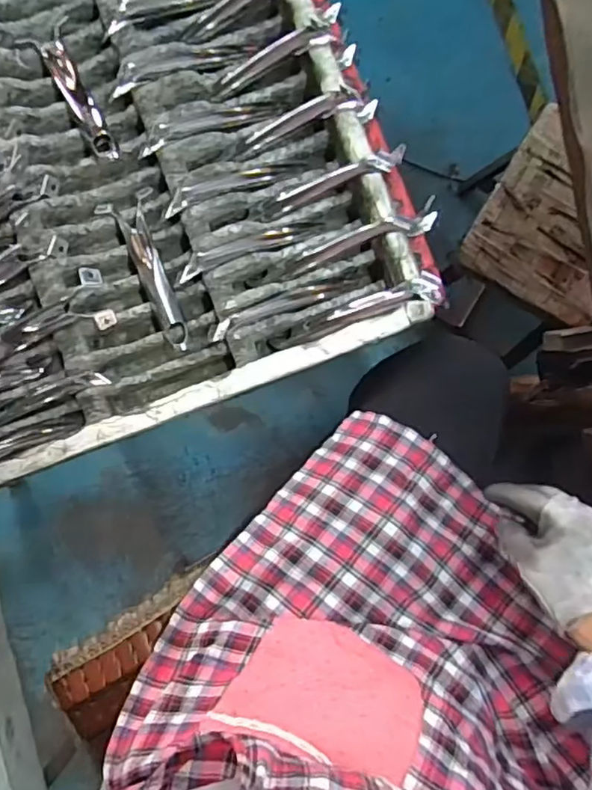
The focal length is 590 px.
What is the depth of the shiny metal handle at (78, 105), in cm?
64.0
